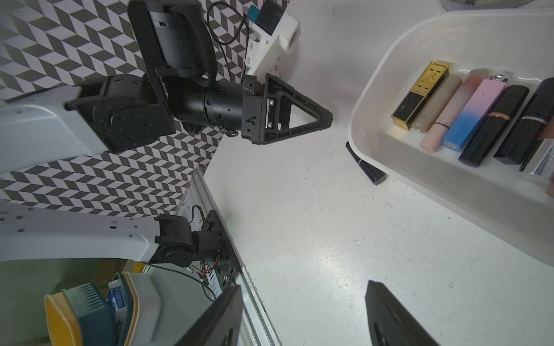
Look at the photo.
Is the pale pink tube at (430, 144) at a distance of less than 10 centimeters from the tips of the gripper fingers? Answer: no
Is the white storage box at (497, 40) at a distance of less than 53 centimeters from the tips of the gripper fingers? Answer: yes
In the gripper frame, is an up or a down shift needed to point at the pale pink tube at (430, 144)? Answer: up
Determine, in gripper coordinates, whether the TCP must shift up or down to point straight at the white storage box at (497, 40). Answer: up
